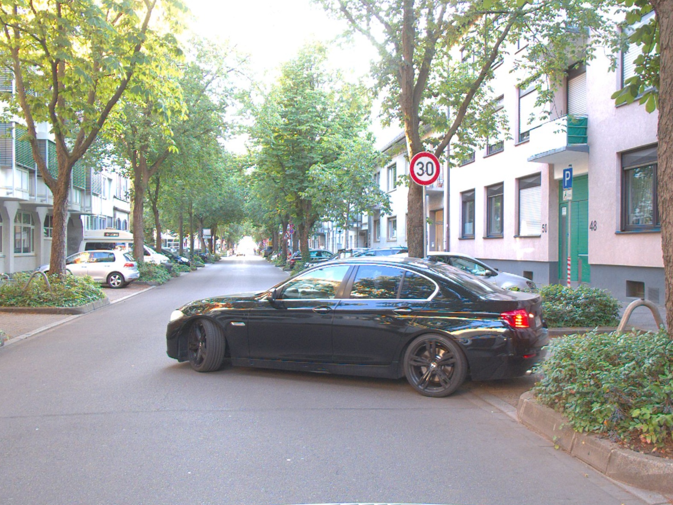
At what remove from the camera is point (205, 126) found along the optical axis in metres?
30.8

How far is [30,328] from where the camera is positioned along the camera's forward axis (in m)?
13.9

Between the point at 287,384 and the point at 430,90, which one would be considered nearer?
the point at 287,384

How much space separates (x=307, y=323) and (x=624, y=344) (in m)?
3.58

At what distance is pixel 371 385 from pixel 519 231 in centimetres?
1701

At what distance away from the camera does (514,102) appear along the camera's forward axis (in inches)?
938

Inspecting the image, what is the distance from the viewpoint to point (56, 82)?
16.1 metres

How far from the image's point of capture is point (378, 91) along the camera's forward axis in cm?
1429

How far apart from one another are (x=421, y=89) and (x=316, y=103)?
2295 cm

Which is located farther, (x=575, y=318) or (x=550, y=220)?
(x=550, y=220)

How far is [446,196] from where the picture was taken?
32175 millimetres

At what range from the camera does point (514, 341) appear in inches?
289

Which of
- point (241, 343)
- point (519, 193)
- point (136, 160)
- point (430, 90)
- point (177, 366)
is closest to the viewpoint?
point (241, 343)

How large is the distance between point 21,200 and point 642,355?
29539mm

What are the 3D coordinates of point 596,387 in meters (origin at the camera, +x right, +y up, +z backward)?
(2.30, -1.13, -6.06)

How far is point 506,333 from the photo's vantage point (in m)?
7.21

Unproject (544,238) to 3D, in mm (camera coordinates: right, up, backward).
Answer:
(6511, 432, -21485)

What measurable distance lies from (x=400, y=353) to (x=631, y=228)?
1146cm

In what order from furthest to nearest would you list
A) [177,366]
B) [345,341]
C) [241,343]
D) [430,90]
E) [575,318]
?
1. [430,90]
2. [575,318]
3. [177,366]
4. [241,343]
5. [345,341]

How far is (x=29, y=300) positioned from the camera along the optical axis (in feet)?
55.8

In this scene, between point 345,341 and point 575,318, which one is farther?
point 575,318

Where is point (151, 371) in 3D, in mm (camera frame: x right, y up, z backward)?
(-2324, -1422, -8651)

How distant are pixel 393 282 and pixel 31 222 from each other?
1222 inches
